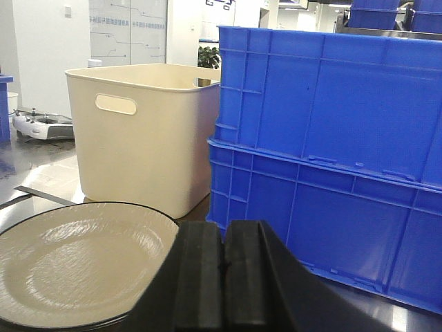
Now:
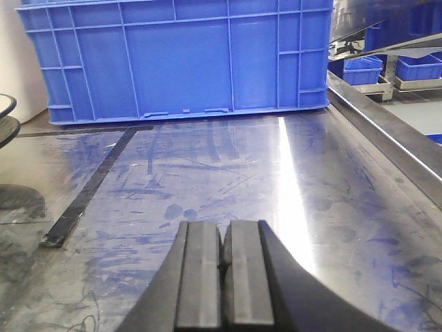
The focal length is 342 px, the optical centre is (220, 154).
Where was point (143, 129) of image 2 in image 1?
hidden
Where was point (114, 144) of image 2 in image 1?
hidden
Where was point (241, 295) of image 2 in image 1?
moved
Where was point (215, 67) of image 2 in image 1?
[379, 245]
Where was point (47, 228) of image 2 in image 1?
out of view
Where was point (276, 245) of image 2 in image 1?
on the gripper
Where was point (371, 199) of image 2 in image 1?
out of view
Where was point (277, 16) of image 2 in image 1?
out of view
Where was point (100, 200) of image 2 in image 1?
out of view
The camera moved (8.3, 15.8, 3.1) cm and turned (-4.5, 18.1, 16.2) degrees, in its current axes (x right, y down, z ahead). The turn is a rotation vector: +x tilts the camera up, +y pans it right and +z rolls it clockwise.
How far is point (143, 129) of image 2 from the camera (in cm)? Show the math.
In image 1: hidden, so can't triangulate
Depth ≈ 47.2 cm
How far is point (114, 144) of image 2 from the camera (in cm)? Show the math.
In image 1: hidden, so can't triangulate
Depth ≈ 43.4 cm
